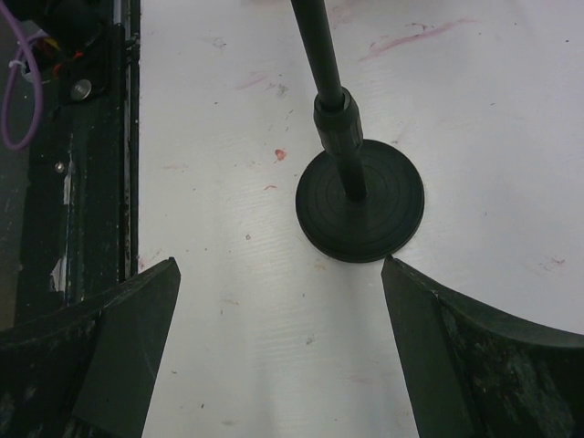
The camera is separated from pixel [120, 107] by 423 mm.
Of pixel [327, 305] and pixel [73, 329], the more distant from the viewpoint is pixel [327, 305].
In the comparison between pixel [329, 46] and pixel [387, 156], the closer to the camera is pixel [329, 46].
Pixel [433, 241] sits 291 mm from the camera.
